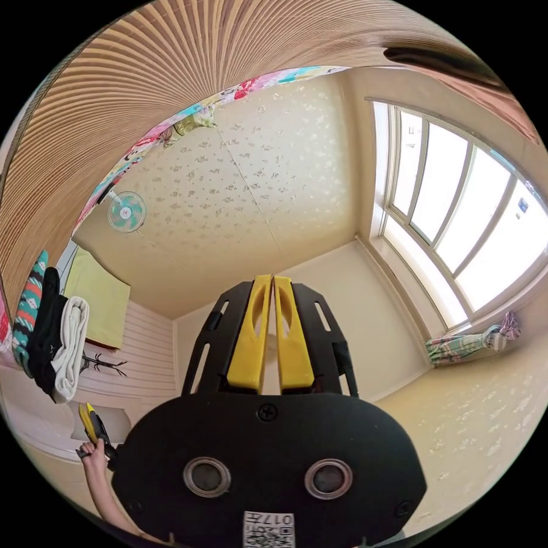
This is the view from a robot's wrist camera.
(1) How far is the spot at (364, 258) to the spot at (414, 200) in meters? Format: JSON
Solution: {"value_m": 1.25}
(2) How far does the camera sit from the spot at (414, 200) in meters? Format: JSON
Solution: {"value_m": 1.36}
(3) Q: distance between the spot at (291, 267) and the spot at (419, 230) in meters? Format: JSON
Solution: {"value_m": 1.95}
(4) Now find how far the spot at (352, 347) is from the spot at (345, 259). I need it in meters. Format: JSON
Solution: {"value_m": 1.35}
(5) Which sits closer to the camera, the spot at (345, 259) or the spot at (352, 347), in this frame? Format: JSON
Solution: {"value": "spot at (352, 347)"}
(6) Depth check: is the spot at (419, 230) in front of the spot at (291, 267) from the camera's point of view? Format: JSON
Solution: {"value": true}
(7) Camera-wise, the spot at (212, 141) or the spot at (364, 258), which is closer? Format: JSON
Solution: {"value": "spot at (212, 141)"}
